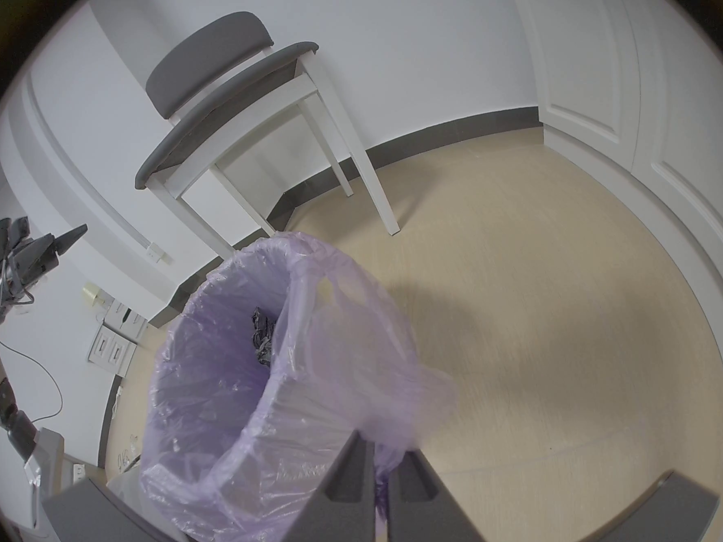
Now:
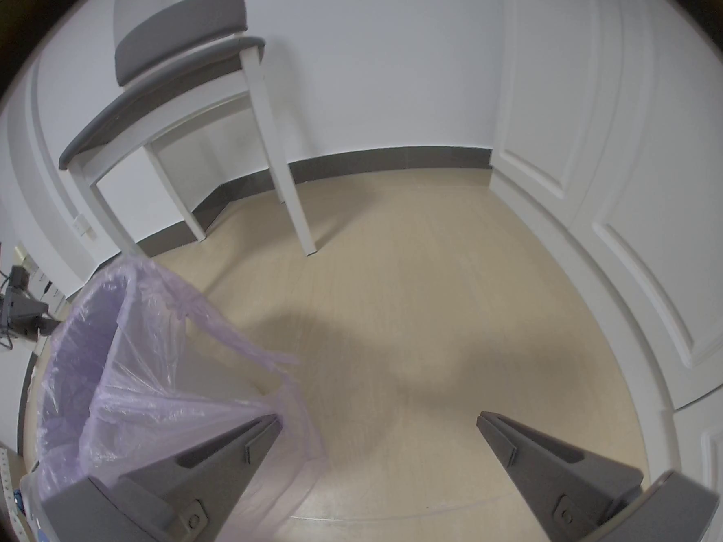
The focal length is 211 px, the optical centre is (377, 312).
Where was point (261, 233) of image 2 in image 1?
[338, 225]
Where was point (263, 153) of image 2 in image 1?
[323, 152]
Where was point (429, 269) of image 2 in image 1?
[513, 229]
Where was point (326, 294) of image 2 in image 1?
[421, 265]
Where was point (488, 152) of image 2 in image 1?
[535, 110]
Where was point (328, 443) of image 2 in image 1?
[451, 397]
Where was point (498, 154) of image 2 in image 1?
[545, 110]
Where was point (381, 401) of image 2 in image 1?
[496, 351]
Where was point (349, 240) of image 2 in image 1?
[428, 216]
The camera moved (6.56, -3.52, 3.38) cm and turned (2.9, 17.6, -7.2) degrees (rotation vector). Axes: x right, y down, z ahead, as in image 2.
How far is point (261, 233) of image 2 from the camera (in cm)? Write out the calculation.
In image 1: (338, 225)
Lens distortion: too large to triangulate
Estimated depth ≈ 55.6 cm
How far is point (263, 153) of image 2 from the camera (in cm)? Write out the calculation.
In image 1: (323, 152)
Lens distortion: too large to triangulate
Estimated depth ≈ 63.5 cm
